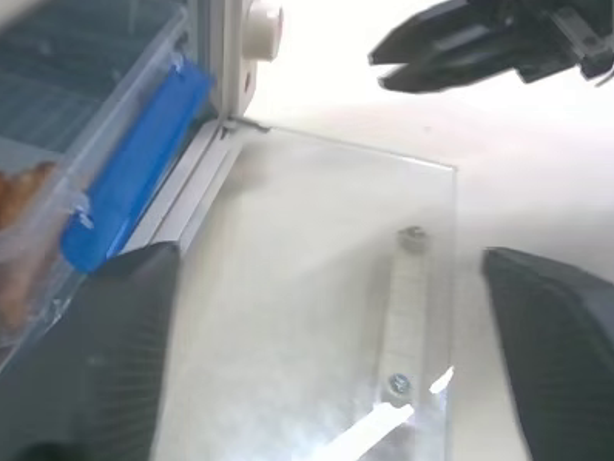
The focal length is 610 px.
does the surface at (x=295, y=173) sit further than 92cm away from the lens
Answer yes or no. No.
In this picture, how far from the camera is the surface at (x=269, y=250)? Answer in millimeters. 329mm from the camera.
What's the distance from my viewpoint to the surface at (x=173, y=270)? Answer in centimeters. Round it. Depth: 10cm.
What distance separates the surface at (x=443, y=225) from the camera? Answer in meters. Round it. It's about 0.36m away.
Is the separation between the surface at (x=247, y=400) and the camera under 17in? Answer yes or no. Yes.
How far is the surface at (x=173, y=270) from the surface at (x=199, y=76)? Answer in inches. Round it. Roughly 9in in a straight line.
